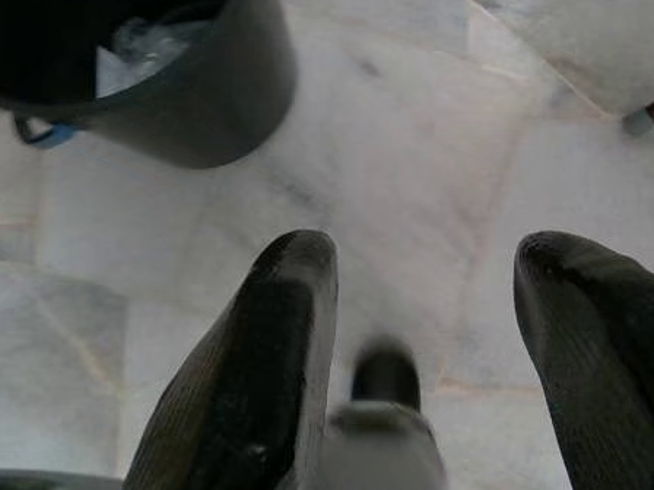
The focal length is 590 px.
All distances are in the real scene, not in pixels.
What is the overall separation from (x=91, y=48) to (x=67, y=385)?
1.266 feet

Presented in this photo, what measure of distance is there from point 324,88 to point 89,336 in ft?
1.297

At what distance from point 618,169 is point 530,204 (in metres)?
0.102

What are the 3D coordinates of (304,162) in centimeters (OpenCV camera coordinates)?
(-2.6, -9.5, 67.6)

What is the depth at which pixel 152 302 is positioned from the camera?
27.05 inches

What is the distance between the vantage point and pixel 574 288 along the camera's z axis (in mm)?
74

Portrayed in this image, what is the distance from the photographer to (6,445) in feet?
2.291

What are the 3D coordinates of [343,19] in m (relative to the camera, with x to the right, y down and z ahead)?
(0.020, -0.268, 0.684)

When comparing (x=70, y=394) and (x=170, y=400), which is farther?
(x=70, y=394)

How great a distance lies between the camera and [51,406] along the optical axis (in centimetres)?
69.4

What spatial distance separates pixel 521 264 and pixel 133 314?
64.9 centimetres

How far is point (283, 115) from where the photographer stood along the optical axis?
682 millimetres

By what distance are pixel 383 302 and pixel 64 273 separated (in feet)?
1.232

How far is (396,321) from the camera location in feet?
2.109

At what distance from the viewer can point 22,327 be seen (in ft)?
2.322

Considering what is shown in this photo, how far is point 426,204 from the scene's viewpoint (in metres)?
0.651

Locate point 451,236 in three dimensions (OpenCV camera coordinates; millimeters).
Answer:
(136, -9, 644)

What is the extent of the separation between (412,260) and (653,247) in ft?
0.840

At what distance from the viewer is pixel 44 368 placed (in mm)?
699

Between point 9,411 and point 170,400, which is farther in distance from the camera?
point 9,411

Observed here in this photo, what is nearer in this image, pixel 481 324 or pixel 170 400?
pixel 170 400
